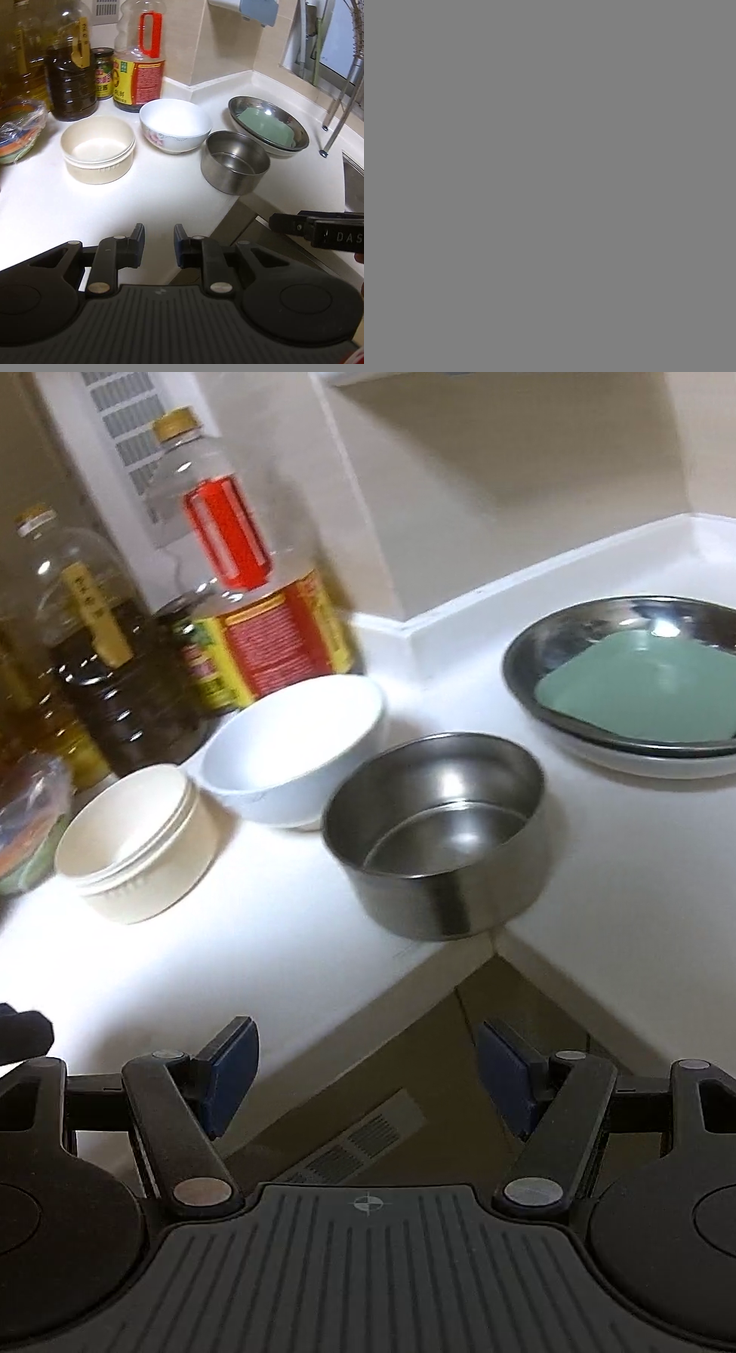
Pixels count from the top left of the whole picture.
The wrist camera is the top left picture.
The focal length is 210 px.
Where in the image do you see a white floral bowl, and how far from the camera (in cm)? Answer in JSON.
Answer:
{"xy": [175, 125], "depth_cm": 39.0}

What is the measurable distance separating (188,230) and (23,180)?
0.892 feet

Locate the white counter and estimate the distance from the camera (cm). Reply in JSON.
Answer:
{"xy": [59, 213], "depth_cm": 25.1}

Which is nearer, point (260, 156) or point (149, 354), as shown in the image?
point (149, 354)

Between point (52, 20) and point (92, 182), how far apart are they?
313 mm

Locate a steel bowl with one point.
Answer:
(234,162)

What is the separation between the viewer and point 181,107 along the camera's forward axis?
0.38 metres

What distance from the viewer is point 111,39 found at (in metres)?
0.43

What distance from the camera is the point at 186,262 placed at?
0.337 ft

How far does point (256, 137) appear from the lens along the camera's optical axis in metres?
0.39

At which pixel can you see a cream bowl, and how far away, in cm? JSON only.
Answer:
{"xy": [98, 149], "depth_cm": 34.7}

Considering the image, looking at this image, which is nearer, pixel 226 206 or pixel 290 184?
pixel 226 206

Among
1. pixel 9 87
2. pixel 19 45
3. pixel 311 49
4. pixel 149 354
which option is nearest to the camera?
pixel 149 354

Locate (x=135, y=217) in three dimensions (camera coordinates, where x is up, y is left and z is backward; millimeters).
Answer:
(-47, 62, -273)

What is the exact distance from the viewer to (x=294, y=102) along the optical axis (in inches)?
28.09

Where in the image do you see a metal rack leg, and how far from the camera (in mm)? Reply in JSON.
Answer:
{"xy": [334, 134], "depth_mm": 457}

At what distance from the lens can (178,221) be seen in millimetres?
282

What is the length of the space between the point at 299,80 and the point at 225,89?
1.182 feet

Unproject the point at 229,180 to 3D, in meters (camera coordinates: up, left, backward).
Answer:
(0.001, -0.071, -0.309)

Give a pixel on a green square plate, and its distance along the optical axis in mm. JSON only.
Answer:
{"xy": [266, 125], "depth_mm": 497}

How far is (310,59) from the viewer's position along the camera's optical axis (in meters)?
0.62

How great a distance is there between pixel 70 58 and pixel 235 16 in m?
0.43

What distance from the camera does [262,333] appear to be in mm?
42
